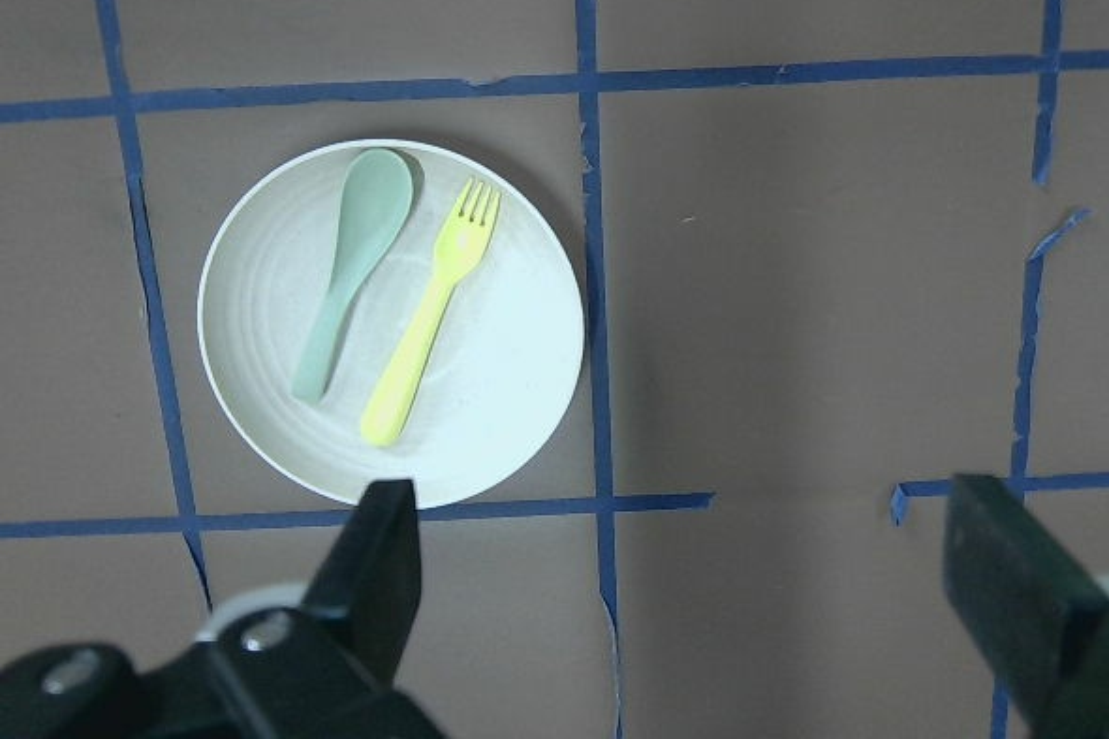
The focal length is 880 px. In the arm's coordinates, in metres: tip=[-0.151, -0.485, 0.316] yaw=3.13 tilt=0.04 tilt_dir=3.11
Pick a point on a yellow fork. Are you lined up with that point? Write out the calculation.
Yellow fork: at (470, 222)
Where the gripper would land: (628, 234)
Offset right in the image ~ -0.082 m
Offset up in the image ~ 0.009 m
Image right, in the arm's axes = (cos(yaw), sin(yaw)) = (cos(3.13), sin(3.13)) = (-1.000, 0.012)
Image up, in the arm's axes = (-sin(yaw), cos(yaw)) = (-0.012, -1.000)
Move = offset right * image right + offset up * image up = -0.082 * (-1.000, 0.012) + 0.009 * (-0.012, -1.000) = (0.082, -0.010) m
Goal = tip + move = (-0.151, -0.485) + (0.082, -0.010) = (-0.069, -0.495) m
Distance to move = sqrt(0.082**2 + (-0.010)**2) = 0.083 m
Lined up (within 0.02 m)? 0.083 >= 0.02, so no
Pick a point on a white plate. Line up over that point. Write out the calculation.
White plate: at (499, 382)
Where the gripper would land: (628, 234)
Offset right in the image ~ -0.072 m
Offset up in the image ~ -0.081 m
Image right, in the arm's axes = (cos(yaw), sin(yaw)) = (cos(3.13), sin(3.13)) = (-1.000, 0.012)
Image up, in the arm's axes = (-sin(yaw), cos(yaw)) = (-0.012, -1.000)
Move = offset right * image right + offset up * image up = -0.072 * (-1.000, 0.012) + (-0.081) * (-0.012, -1.000) = (0.073, 0.080) m
Goal = tip + move = (-0.151, -0.485) + (0.073, 0.080) = (-0.078, -0.405) m
Distance to move = sqrt(0.073**2 + 0.080**2) = 0.108 m
Lined up before the move (within 0.02 m)? 0.108 >= 0.02, so no
